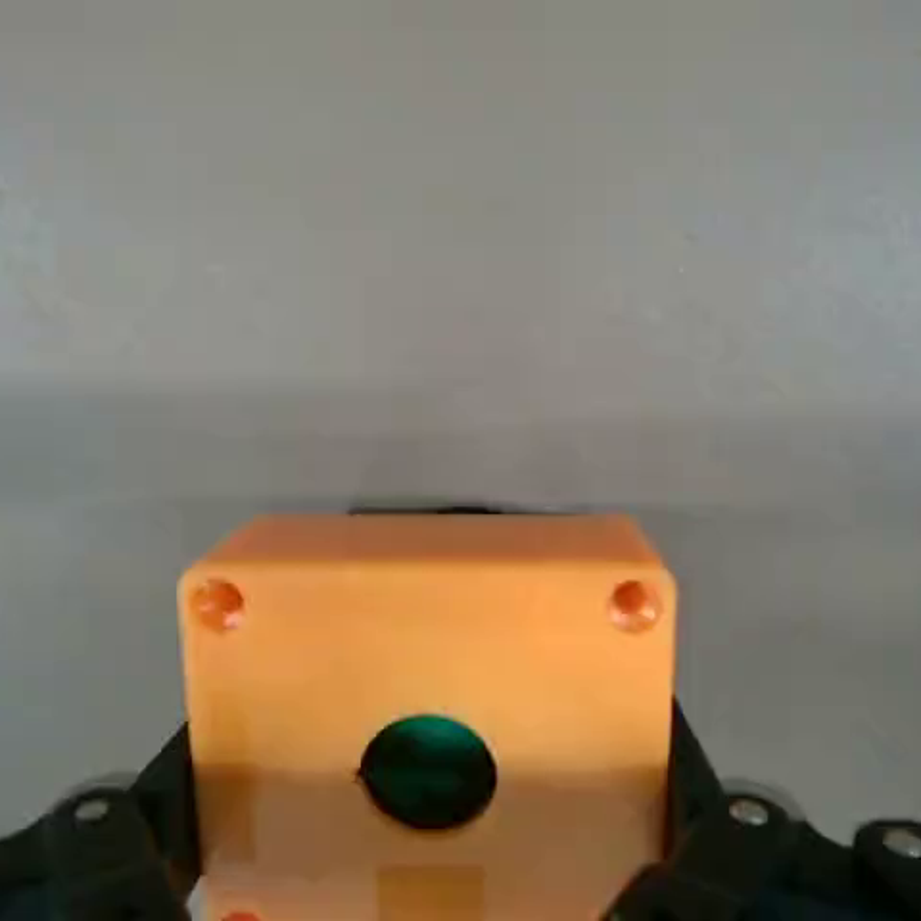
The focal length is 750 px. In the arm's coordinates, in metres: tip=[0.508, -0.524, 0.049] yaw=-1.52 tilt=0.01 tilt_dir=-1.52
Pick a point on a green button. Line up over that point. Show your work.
Green button: at (426, 772)
Going straight down, the gripper lands at: (447, 712)
Offset right in the image ≈ -0.002 m
Offset up in the image ≈ 0.005 m (as if seen from straight overhead; perspective puts the point's pixel below the landing spot)
Image right, in the arm's axes = (cos(yaw), sin(yaw)) = (cos(-1.52), sin(-1.52)) = (0.051, -0.999)
Image up, in the arm's axes = (-sin(yaw), cos(yaw)) = (0.999, 0.051)
Move = offset right × image right + offset up × image up = -0.002 × (0.051, -0.999) + 0.005 × (0.999, 0.051) = (0.005, 0.002) m
Goal = tip + move = (0.508, -0.524) + (0.005, 0.002) = (0.513, -0.522) m
Length of the move = √(0.005² + 0.002²) = 0.005 m
Lined up to begin with (within 0.02 m)? 0.005 < 0.02, so yes
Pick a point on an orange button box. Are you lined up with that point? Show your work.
Orange button box: at (302, 674)
Going straight down, the gripper lands at: (447, 712)
Offset right in the image ≈ -0.021 m
Offset up in the image ≈ 0.023 m
Image right, in the arm's axes = (cos(yaw), sin(yaw)) = (cos(-1.52), sin(-1.52)) = (0.051, -0.999)
Image up, in the arm's axes = (-sin(yaw), cos(yaw)) = (0.999, 0.051)
Move = offset right × image right + offset up × image up = -0.021 × (0.051, -0.999) + 0.023 × (0.999, 0.051) = (0.022, 0.022) m
Goal = tip + move = (0.508, -0.524) + (0.022, 0.022) = (0.530, -0.502) m
Length of the move = √(0.022² + 0.022²) = 0.031 m
Lined up (within 0.02 m)? 0.031 ≥ 0.02, so no
